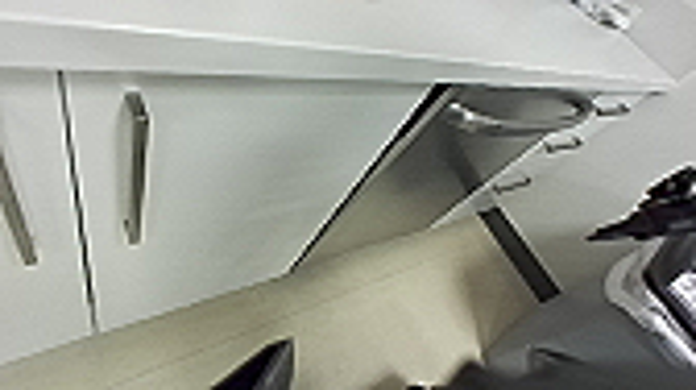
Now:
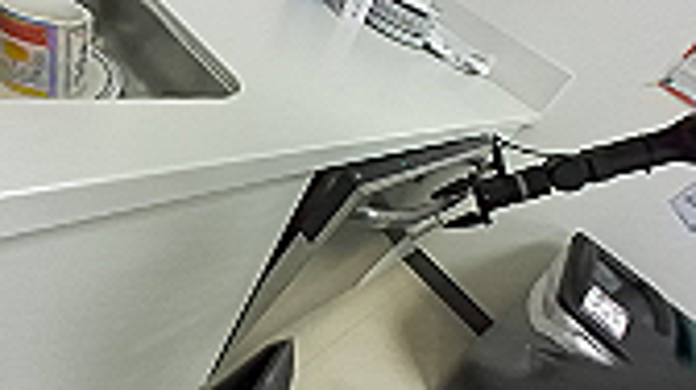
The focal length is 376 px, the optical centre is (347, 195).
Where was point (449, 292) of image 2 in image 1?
[520, 255]
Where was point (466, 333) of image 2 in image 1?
[528, 299]
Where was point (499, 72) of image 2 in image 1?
[640, 28]
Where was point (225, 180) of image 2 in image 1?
[363, 71]
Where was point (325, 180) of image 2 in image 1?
[437, 99]
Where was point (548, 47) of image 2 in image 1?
out of view
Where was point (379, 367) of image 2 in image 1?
[435, 303]
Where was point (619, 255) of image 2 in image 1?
out of view
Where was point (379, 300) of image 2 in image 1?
[447, 246]
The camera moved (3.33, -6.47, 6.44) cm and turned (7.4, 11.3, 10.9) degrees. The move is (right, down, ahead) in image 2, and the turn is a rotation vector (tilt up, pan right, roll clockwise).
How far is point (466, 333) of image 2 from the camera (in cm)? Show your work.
Match in image 1: (528, 299)
Lens distortion: small
Without the rotation = (528, 299) rotated by (-7.4, -11.3, -10.9) degrees = (469, 314)
Disparity in y = 314 - 333 = -19 px
Pixels from centre = 314 - 195 = 119 px
Depth = (focal length * move down - pixels from centre * move ahead) / disparity = (376 * (-6.47) - 119 * 6.44) / (-19) = (-2432.72 - 766.36) / (-19) = -3199.08 / (-19) = 168.4 cm
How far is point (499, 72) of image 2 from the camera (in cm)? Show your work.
Match in image 1: (640, 28)
Lens distortion: small
Without the rotation = (640, 28) rotated by (-7.4, -11.3, -10.9) degrees = (500, 60)
Disparity in y = 60 - 72 = -12 px
Pixels from centre = 60 - 195 = -135 px
Depth = (focal length * move down - pixels from centre * move ahead) / disparity = (376 * (-6.47) - (-135) * 6.44) / (-12) = (-2432.72 - (-869.4)) / (-12) = -1563.32 / (-12) = 130.3 cm
